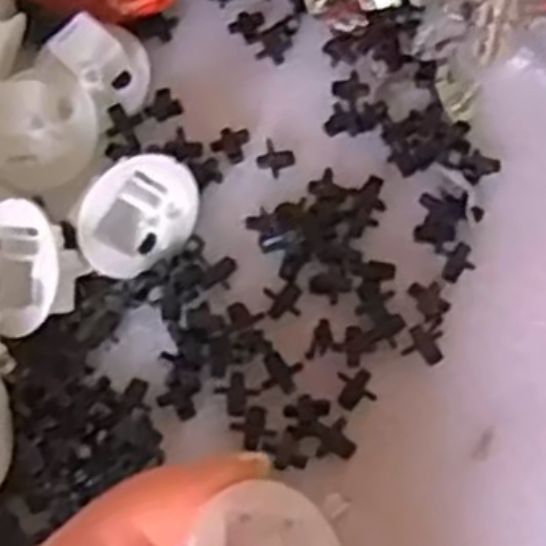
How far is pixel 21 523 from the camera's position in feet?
0.81

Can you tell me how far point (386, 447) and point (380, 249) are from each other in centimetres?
5.1

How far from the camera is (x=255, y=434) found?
0.26 metres

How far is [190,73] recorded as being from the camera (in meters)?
0.30

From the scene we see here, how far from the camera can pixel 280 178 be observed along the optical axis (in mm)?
285

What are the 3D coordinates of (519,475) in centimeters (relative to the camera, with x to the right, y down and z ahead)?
(5.7, 4.7, 24.9)

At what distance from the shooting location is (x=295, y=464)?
251 mm

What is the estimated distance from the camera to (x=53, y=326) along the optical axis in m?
0.27

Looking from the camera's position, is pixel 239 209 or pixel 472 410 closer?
pixel 472 410

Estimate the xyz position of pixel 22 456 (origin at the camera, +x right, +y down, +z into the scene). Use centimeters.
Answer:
(-5.8, 4.3, 25.1)

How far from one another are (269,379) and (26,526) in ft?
0.21

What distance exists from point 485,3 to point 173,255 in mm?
118

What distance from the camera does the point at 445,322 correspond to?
0.867 ft

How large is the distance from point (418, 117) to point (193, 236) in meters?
0.07

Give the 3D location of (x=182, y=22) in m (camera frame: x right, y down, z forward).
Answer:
(-0.027, -0.073, 0.308)

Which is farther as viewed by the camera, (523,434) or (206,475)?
(523,434)

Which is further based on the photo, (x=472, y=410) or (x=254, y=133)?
(x=254, y=133)

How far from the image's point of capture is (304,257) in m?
0.27

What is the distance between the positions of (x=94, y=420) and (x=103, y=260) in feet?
0.13

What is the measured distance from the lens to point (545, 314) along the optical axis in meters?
0.27

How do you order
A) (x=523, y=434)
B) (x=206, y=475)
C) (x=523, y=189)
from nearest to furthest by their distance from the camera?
(x=206, y=475) < (x=523, y=434) < (x=523, y=189)

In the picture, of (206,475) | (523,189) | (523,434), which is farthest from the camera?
(523,189)

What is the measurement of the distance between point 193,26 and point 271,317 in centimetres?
9.5
